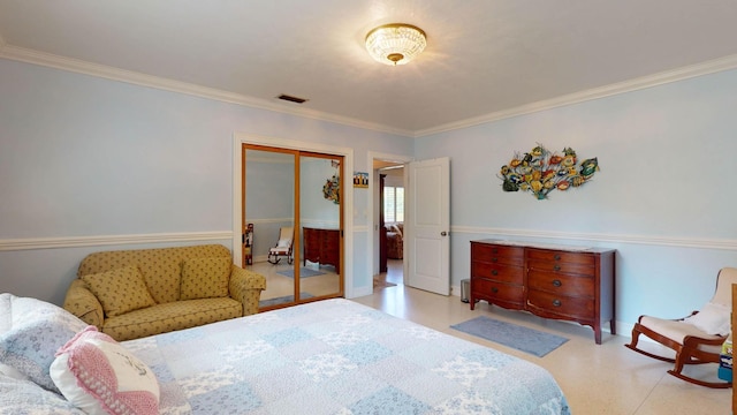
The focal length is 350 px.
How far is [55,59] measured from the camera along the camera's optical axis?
295 cm

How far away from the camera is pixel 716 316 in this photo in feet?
8.72

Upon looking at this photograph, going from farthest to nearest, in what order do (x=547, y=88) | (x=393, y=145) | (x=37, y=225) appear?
(x=393, y=145) → (x=547, y=88) → (x=37, y=225)

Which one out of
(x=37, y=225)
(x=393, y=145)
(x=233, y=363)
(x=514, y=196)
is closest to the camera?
(x=233, y=363)

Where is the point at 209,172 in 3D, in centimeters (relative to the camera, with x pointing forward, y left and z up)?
(374, 172, 38)

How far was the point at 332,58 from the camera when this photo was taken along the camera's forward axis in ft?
9.62

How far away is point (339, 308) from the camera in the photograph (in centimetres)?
235

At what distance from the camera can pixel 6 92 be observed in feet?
9.21

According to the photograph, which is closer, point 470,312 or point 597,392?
point 597,392

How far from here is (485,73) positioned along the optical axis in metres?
3.23

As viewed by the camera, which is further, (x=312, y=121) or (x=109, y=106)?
(x=312, y=121)

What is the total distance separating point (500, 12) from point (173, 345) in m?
2.72

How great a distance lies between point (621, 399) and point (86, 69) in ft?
16.3

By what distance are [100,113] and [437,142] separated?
13.6 feet

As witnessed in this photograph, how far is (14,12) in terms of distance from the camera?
2273mm

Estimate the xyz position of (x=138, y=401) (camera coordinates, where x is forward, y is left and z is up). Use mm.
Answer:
(1050, 695, -587)

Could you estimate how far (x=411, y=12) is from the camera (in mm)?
2244

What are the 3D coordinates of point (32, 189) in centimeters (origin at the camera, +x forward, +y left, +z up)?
(289, 280, 15)

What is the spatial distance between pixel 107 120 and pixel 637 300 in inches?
212

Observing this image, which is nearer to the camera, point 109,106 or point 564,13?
point 564,13

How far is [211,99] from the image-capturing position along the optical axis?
3.74m

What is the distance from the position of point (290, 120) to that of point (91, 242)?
2.40 meters

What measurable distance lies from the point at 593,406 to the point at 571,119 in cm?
293
